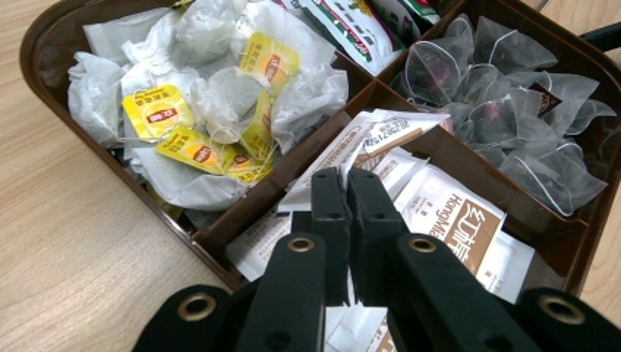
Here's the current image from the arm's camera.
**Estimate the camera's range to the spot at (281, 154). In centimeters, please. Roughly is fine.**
The spot at (281, 154) sits about 17 centimeters away.

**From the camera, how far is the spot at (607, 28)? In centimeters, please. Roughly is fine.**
Around 27 centimeters.

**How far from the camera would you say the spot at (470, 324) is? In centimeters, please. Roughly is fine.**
Roughly 5 centimeters from the viewpoint.

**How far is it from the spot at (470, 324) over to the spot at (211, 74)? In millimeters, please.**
Looks like 175 millimeters.

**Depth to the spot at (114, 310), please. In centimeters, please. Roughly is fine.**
I'd estimate 15 centimeters.

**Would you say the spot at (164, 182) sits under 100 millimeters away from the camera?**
no

